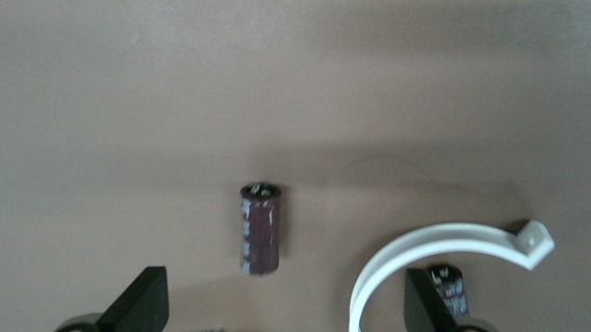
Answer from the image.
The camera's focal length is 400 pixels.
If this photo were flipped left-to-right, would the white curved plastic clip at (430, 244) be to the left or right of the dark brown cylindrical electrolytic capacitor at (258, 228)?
left
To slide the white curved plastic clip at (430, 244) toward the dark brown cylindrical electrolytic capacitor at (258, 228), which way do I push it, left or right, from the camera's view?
left
